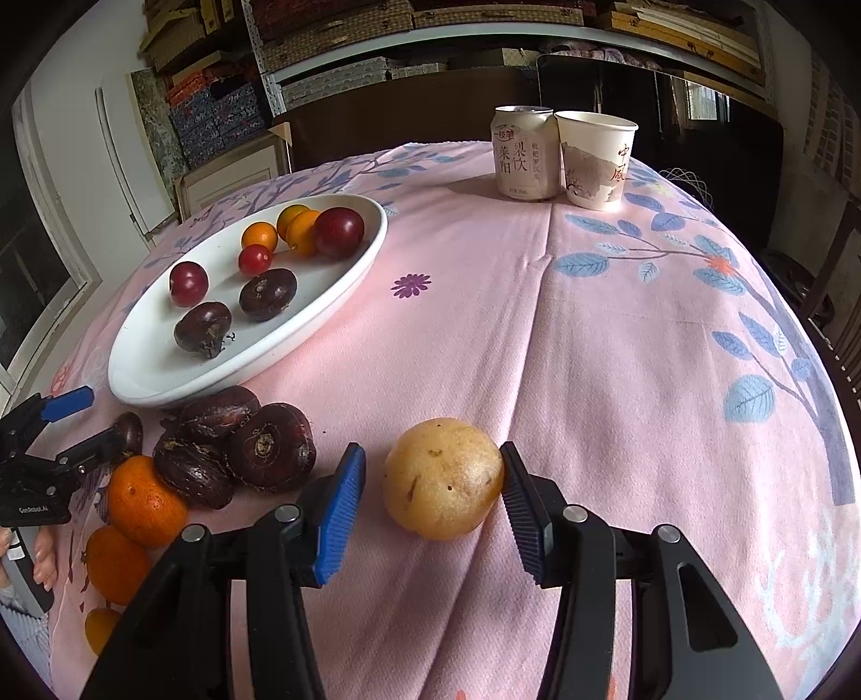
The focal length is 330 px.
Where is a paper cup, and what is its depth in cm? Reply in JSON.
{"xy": [596, 142], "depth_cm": 19.3}
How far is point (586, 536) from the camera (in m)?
0.064
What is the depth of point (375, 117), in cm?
85.3
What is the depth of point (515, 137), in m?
0.228
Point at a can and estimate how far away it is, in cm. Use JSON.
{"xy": [524, 134], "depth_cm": 22.3}
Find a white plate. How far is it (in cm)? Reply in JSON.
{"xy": [150, 372], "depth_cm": 18.7}
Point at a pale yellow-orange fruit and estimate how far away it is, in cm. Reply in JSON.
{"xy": [444, 467], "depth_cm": 9.8}
